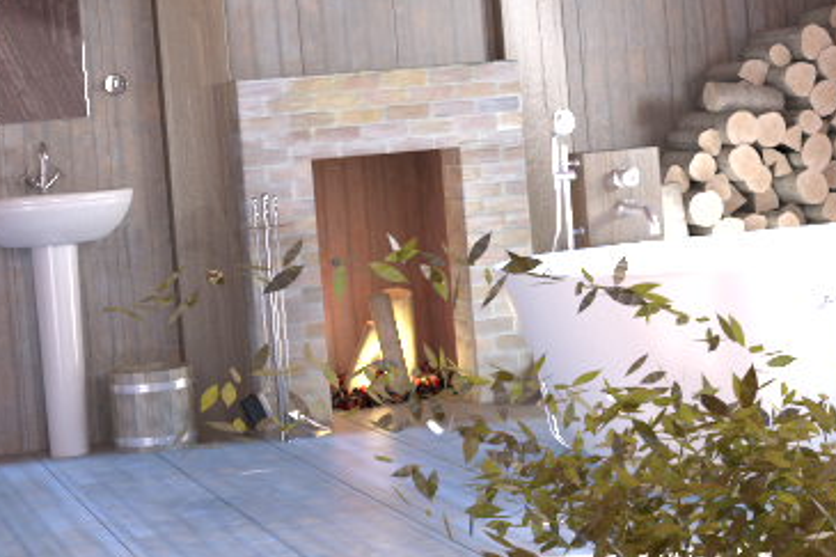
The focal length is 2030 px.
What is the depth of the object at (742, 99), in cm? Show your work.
Edge pixels: (702, 96), (784, 99)
Real size ≈ 32.2 cm
Size in the image = sqrt((784 - 702)^2 + (99 - 96)^2) = 82 px
Depth = focal length * real size / size in the image = 2030 * 32.2 / 82 = 797.1 cm
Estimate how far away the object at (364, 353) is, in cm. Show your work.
Edge pixels: (371, 324), (348, 391)
Real size ≈ 28.9 cm
Size in the image = sqrt((371 - 348)^2 + (391 - 324)^2) = 71 px
Depth = focal length * real size / size in the image = 2030 * 28.9 / 71 = 826.3 cm
